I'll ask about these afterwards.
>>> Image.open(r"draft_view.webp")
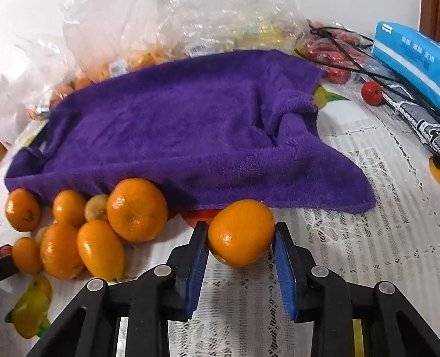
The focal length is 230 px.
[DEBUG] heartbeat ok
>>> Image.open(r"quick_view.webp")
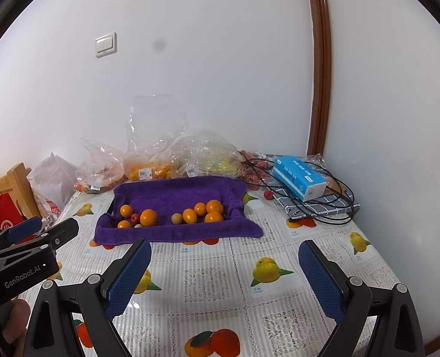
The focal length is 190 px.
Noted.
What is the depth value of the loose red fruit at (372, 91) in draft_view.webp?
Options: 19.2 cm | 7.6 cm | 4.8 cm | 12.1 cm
19.2 cm
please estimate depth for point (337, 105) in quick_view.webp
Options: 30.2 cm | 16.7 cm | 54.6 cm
54.6 cm
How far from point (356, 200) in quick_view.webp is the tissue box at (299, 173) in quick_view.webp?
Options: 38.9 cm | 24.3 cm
24.3 cm
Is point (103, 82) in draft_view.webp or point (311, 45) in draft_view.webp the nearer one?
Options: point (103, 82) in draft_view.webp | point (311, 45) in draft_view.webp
point (311, 45) in draft_view.webp
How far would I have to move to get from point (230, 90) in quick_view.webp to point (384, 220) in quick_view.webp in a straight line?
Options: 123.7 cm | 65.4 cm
65.4 cm
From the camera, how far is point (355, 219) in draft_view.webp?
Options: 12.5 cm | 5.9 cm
12.5 cm
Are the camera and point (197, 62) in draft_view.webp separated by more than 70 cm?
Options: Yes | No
No
